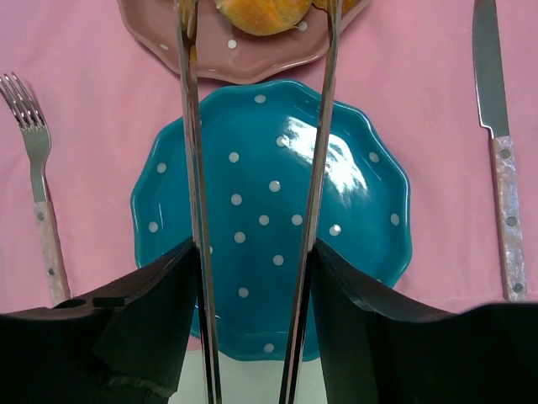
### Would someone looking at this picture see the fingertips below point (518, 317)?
No.

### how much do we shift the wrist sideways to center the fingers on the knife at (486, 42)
About 152 millimetres right, I think.

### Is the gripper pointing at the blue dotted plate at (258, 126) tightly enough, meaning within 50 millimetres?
yes

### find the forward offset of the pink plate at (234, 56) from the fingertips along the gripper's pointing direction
About 151 millimetres.

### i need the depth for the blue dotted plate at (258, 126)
I'd say 237 millimetres.

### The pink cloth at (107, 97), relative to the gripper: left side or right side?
Going by the photo, left.

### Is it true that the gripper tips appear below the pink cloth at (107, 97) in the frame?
Yes.

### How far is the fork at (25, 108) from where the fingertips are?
242 millimetres in a straight line.

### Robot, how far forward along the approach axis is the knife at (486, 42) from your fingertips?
About 144 millimetres along the axis.

